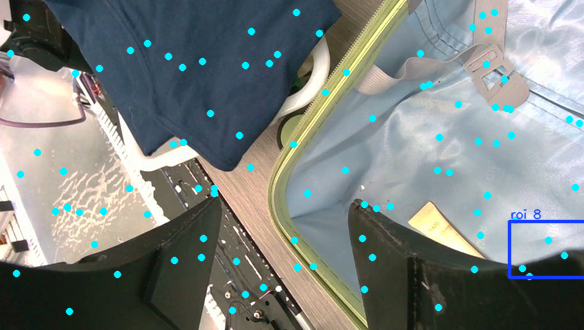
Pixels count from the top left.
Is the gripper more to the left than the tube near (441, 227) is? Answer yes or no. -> Yes.
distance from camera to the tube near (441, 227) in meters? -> 0.282
